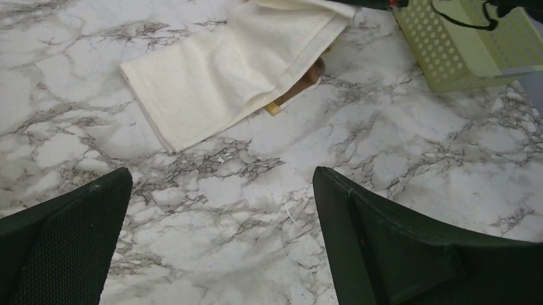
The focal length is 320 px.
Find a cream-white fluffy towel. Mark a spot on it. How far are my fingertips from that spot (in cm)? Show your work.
Where the fingertips would meet: at (221, 173), depth: about 14.9 cm
Cream-white fluffy towel: at (203, 81), depth: about 47.0 cm
Ahead = object depth - fingertip depth = 47.0 - 14.9 = 32.1 cm
Right of the fingertips: about -4.3 cm
Down from the fingertips: about -9.8 cm
Distance = sqrt(ahead^2 + right^2 + down^2) = sqrt(32.1^2 + (-4.3)^2 + (-9.8)^2) = 33.8 cm
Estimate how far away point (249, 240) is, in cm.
39.6
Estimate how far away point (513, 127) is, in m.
0.58
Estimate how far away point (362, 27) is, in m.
0.59
